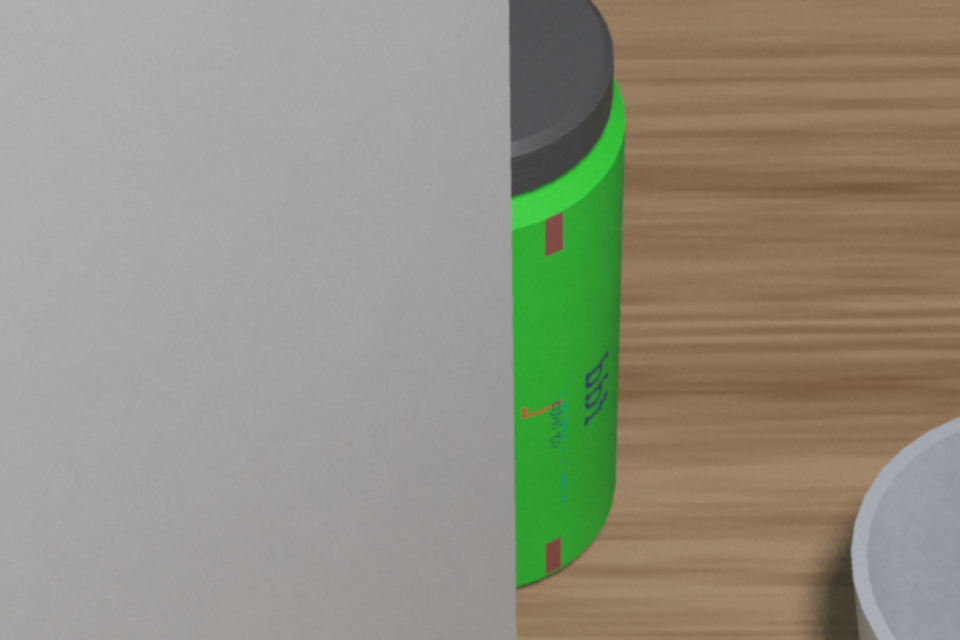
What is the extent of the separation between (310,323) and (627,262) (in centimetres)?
25.8

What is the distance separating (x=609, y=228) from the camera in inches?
26.27

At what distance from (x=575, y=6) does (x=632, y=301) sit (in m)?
0.155

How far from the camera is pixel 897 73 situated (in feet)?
2.776

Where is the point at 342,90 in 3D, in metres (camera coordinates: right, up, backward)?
(-0.022, 0.037, -0.526)

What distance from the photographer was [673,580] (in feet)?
2.434

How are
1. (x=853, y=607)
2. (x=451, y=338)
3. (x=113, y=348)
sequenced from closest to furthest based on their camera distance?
1. (x=113, y=348)
2. (x=451, y=338)
3. (x=853, y=607)

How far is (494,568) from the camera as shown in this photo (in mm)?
672

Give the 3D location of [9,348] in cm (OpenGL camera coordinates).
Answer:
(-7.0, -0.4, -48.4)

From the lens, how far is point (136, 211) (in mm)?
494

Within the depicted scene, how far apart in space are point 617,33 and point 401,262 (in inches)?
11.69

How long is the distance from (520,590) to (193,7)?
28.8 cm

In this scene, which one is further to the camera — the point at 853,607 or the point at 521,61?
the point at 853,607

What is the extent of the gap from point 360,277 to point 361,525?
67mm

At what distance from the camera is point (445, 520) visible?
64.1cm

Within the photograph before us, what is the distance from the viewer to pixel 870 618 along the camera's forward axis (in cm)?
62.3

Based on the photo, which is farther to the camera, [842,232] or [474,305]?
[842,232]

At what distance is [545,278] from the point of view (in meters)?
0.658

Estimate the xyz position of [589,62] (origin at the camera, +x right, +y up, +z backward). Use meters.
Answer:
(0.022, 0.051, -0.644)

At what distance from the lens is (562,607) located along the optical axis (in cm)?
73.7

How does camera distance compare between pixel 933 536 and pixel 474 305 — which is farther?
pixel 933 536

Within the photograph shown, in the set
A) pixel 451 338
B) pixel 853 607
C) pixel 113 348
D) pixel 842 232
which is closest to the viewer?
pixel 113 348

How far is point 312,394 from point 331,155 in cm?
5.4
